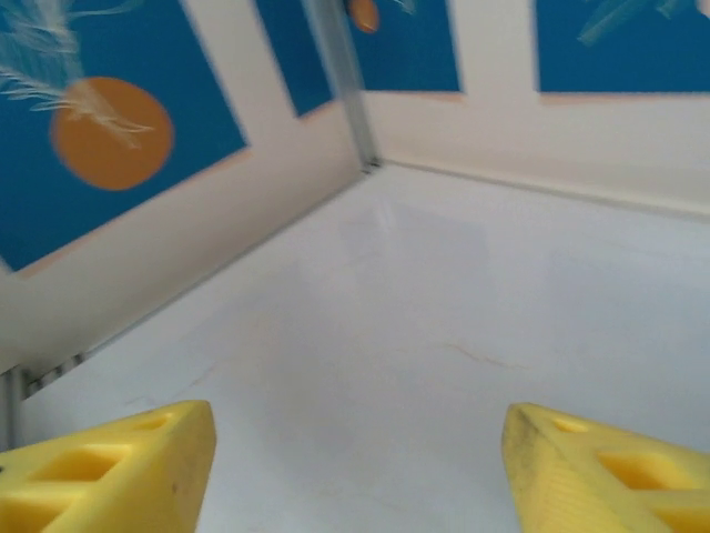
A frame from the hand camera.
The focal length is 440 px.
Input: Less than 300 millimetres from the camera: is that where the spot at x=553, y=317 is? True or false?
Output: False
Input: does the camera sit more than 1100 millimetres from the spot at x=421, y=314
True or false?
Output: False
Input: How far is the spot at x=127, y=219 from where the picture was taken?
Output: 696 millimetres
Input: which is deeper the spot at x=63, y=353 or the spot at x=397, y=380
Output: The spot at x=63, y=353
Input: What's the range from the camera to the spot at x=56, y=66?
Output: 582 millimetres
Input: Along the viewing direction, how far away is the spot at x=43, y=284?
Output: 651 millimetres
